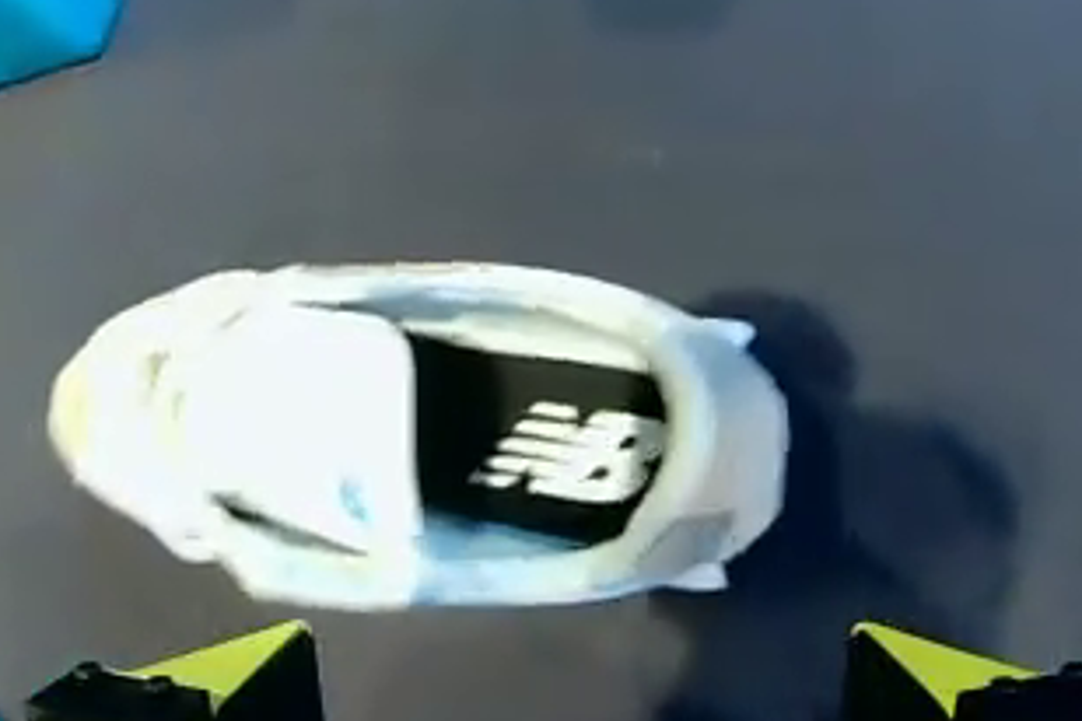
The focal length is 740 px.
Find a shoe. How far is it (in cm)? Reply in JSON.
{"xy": [362, 435], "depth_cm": 17.8}
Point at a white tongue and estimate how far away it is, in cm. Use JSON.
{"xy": [299, 393], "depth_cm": 18.3}
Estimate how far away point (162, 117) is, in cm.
33.1
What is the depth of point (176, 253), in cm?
31.5
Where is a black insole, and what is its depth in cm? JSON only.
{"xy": [533, 442], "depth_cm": 22.9}
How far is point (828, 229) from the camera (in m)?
0.266
